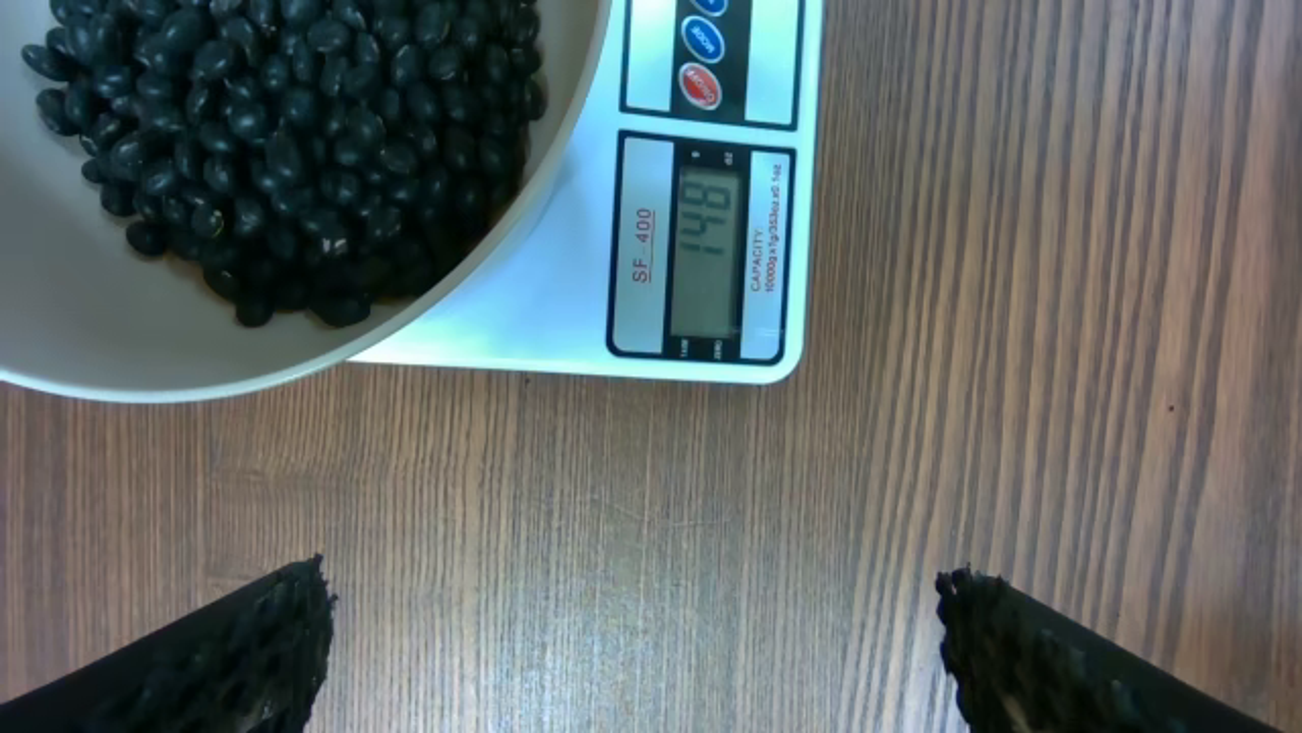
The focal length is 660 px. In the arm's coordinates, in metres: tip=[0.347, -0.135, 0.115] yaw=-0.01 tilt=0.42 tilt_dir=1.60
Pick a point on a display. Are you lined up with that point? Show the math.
Display: pixel (702, 308)
Where the gripper would land: (656, 457)
Offset right in the picture ≈ 0.015 m
Offset up in the picture ≈ 0.049 m
Picture right, in the arm's axes = (cos(yaw), sin(yaw)) = (cos(-0.01), sin(-0.01)) = (1.000, -0.010)
Picture up, in the arm's axes = (-sin(yaw), cos(yaw)) = (0.010, 1.000)
Move = offset right · picture right + offset up · picture up = 0.015 · (1.000, -0.010) + 0.049 · (0.010, 1.000) = (0.015, 0.049) m
New position = tip + move = (0.347, -0.135) + (0.015, 0.049) = (0.362, -0.086) m
Length of the move = √(0.015² + 0.049²) = 0.051 m
Lined up (within 0.02 m)? 0.051 ≥ 0.02, so no
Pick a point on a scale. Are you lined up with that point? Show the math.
Scale: pixel (647, 288)
Where the gripper would land: (656, 457)
Offset right in the picture ≈ -0.003 m
Offset up in the picture ≈ 0.055 m
Picture right, in the arm's axes = (cos(yaw), sin(yaw)) = (cos(-0.01), sin(-0.01)) = (1.000, -0.010)
Picture up, in the arm's axes = (-sin(yaw), cos(yaw)) = (0.010, 1.000)
Move = offset right · picture right + offset up · picture up = -0.003 · (1.000, -0.010) + 0.055 · (0.010, 1.000) = (-0.002, 0.055) m
New position = tip + move = (0.347, -0.135) + (-0.002, 0.055) = (0.345, -0.080) m
Length of the move = √((-0.002)² + 0.055²) = 0.055 m
Lined up (within 0.02 m)? 0.055 ≥ 0.02, so no
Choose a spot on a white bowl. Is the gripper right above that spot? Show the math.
White bowl: pixel (119, 334)
Where the gripper would land: (656, 457)
Offset right in the picture ≈ -0.118 m
Offset up in the picture ≈ 0.039 m
Picture right, in the arm's axes = (cos(yaw), sin(yaw)) = (cos(-0.01), sin(-0.01)) = (1.000, -0.010)
Picture up, in the arm's axes = (-sin(yaw), cos(yaw)) = (0.010, 1.000)
Move = offset right · picture right + offset up · picture up = -0.118 · (1.000, -0.010) + 0.039 · (0.010, 1.000) = (-0.118, 0.040) m
New position = tip + move = (0.347, -0.135) + (-0.118, 0.040) = (0.229, -0.095) m
Length of the move = √((-0.118)² + 0.040²) = 0.125 m
Lined up (within 0.02 m)? 0.125 ≥ 0.02, so no
